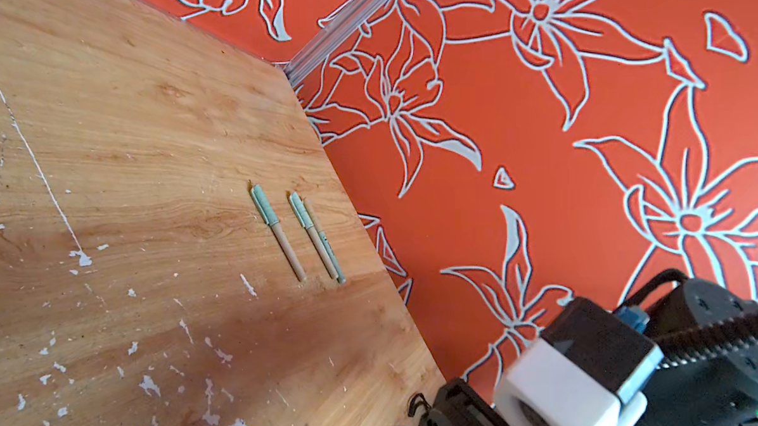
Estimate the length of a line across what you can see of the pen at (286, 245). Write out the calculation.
Actual size ~ 13.5 cm
Edges: (253, 186), (304, 278)
Size in the image = sqrt((304 - 253)**2 + (278 - 186)**2) = 105 px
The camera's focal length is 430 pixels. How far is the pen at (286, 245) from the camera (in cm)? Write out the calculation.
Depth = focal length * actual size / size in the image = 430 * 13.5 / 105 = 55.3 cm
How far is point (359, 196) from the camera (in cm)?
92.2
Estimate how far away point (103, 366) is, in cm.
30.9
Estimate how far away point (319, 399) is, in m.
0.47
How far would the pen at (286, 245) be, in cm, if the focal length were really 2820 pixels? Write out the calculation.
Depth = focal length * actual size / size in the image = 2820 * 13.5 / 105 = 362.6 cm
